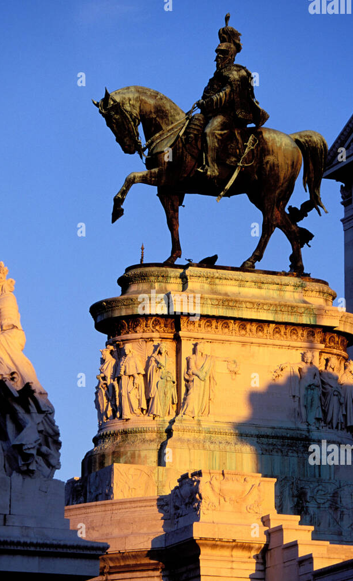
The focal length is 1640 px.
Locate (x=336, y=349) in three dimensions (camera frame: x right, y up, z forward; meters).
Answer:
(4.88, -1.80, 49.96)

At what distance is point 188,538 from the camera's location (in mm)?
39081

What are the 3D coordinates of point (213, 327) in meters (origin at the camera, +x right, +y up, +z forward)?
(1.08, -1.07, 47.56)

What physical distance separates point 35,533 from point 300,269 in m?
28.9

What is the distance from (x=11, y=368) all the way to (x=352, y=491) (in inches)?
859

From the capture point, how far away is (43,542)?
23967 mm

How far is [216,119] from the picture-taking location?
1999 inches

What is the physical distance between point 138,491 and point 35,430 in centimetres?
1921

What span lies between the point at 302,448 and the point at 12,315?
2207 centimetres

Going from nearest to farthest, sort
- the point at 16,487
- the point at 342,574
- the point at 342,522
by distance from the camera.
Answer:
the point at 16,487, the point at 342,574, the point at 342,522

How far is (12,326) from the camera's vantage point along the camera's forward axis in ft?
85.8

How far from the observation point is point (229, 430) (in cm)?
4639

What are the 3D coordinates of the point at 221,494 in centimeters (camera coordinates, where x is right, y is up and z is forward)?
(111, -508, 4064)

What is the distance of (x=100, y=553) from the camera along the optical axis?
24.5 metres

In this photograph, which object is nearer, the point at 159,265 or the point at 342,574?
the point at 342,574

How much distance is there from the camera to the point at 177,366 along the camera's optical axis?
155 ft

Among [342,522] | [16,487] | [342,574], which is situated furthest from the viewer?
[342,522]

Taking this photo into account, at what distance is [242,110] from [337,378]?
8910 millimetres

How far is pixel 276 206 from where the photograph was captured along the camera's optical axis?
52.3 m

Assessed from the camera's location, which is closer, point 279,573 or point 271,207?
point 279,573

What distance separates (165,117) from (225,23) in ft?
11.8

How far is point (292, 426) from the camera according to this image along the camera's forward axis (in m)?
47.5
